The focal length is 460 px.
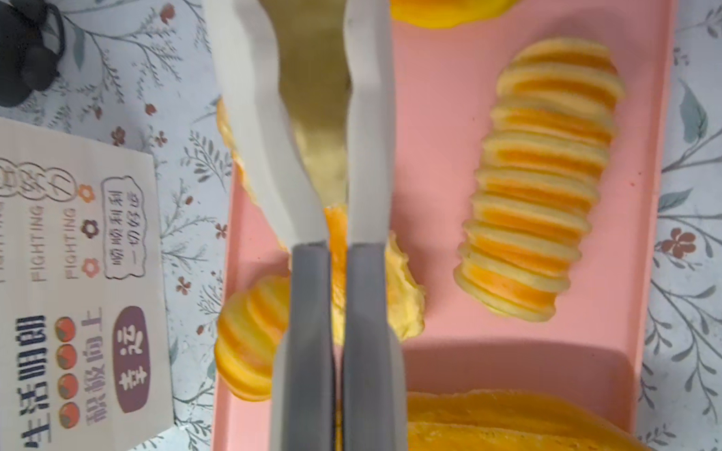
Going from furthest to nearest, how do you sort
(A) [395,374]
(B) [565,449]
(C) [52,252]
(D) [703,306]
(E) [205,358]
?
(E) [205,358] > (C) [52,252] > (D) [703,306] > (B) [565,449] > (A) [395,374]

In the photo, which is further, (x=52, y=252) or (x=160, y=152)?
(x=160, y=152)

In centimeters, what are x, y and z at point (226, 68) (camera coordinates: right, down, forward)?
(-2.5, -2.7, 8.3)

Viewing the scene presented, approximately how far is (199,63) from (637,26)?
30.1 cm

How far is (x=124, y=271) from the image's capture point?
0.335 m

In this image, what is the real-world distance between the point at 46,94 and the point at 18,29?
0.053 meters

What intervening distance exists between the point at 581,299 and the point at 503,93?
0.122 metres

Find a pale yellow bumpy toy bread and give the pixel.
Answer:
(310, 54)

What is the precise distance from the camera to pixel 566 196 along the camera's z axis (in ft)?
0.811

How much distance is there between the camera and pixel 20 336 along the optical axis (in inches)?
10.15

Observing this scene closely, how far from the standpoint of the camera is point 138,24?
1.259ft

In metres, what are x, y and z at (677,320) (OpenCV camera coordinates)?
(0.176, 0.050, 0.264)

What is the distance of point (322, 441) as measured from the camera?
6.6 cm

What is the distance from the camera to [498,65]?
29.4cm

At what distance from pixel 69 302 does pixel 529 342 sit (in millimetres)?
295

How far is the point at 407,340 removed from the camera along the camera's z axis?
0.304m

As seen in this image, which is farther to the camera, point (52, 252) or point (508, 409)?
point (52, 252)

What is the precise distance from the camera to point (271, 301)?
293mm
